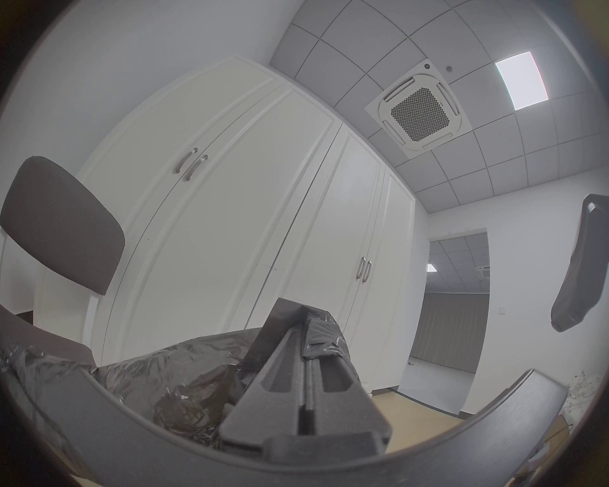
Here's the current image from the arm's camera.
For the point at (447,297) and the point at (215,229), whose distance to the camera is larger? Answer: the point at (447,297)
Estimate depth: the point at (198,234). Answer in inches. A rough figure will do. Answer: ~17 in
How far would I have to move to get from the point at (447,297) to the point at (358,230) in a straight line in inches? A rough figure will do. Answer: ~250 in
